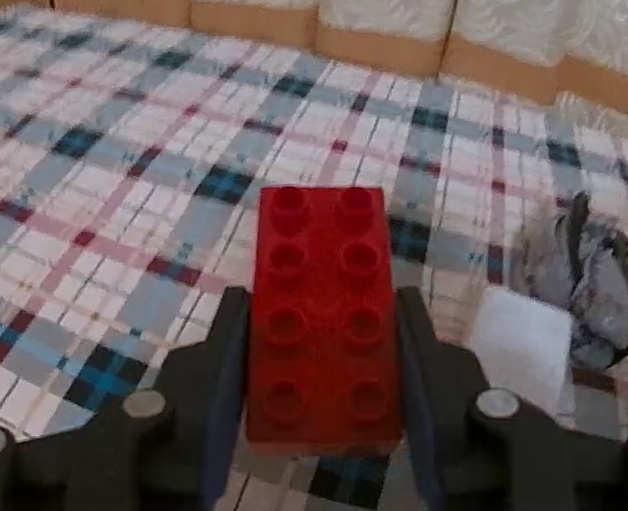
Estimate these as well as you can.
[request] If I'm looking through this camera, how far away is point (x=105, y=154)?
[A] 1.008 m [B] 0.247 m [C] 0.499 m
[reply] [B] 0.247 m
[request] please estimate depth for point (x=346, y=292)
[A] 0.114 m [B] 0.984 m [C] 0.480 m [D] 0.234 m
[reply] [A] 0.114 m
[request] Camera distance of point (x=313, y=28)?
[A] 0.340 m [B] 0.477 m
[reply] [A] 0.340 m
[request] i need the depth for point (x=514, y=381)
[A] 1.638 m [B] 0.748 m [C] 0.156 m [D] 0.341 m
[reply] [C] 0.156 m
